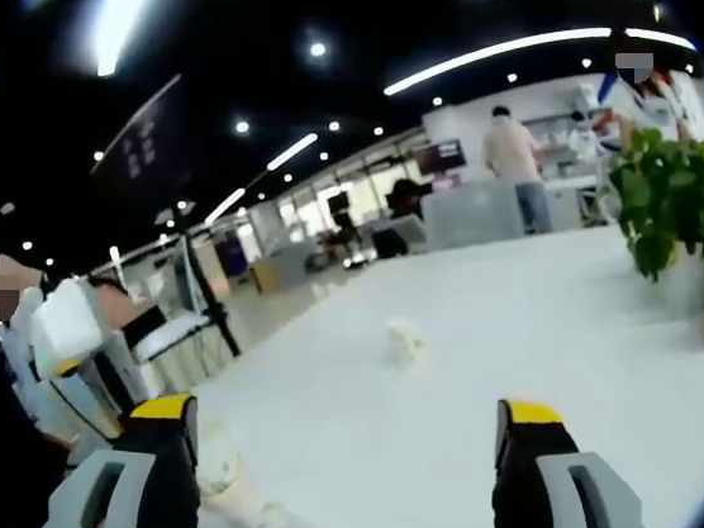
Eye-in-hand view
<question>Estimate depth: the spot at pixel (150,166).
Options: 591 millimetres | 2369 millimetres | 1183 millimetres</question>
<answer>591 millimetres</answer>
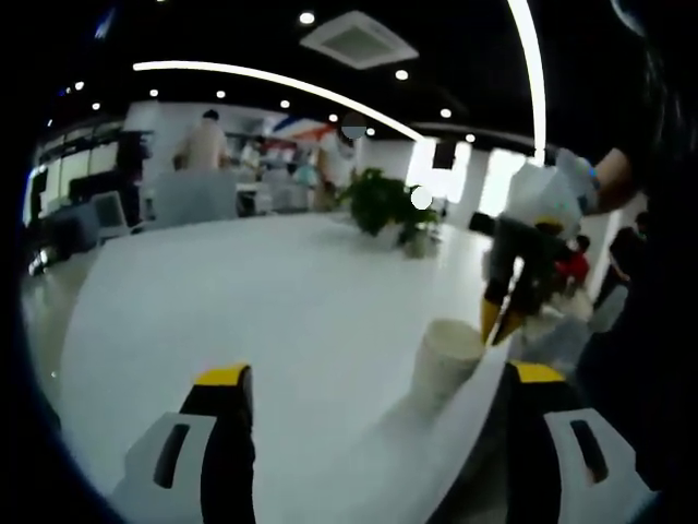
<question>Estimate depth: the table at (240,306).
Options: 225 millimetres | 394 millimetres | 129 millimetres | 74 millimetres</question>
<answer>394 millimetres</answer>
